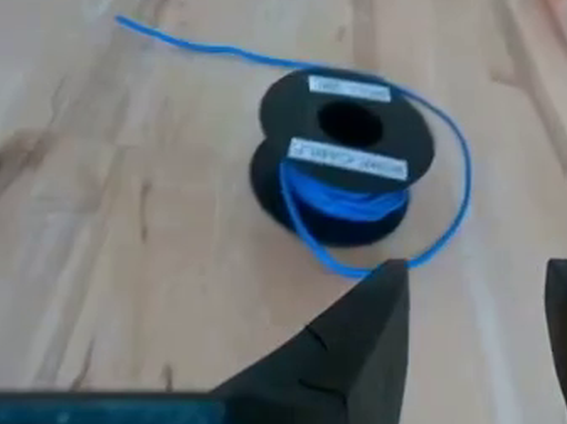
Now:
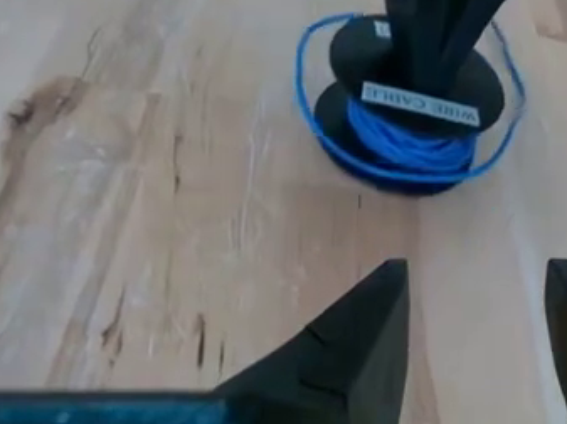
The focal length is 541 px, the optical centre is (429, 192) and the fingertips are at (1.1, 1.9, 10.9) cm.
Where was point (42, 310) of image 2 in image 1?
[11, 363]
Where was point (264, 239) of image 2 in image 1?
[231, 285]
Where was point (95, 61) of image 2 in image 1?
[61, 112]
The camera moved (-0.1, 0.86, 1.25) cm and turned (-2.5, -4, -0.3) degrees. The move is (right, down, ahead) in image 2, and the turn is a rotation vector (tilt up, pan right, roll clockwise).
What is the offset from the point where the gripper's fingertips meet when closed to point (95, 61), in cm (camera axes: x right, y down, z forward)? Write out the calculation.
Same point in image 1: (61, 112)
Lens distortion: small
Without the rotation = (61, 112) rotated by (2.5, 4, 0.3) degrees = (112, 90)
Parallax in y = 90 - 61 = 29 px
Pixels from centre = 90 - 192 = -102 px
Depth = (focal length · move down - pixels from centre · move ahead) / parallax = (541 · 0.86 - (-102) · 1.25) / 29 = (465.26 - (-127.5)) / 29 = 592.76 / 29 = 20.4 cm
Right of the camera ≈ -12.8 cm
Down from the camera ≈ -5.0 cm
From the fingertips = (right, down, depth) - fingertips = (-12.8, -5.0, 20.4) - (1.1, 1.9, 10.9) = (-13.9, -6.9, 9.5) cm
Between the fingers? no
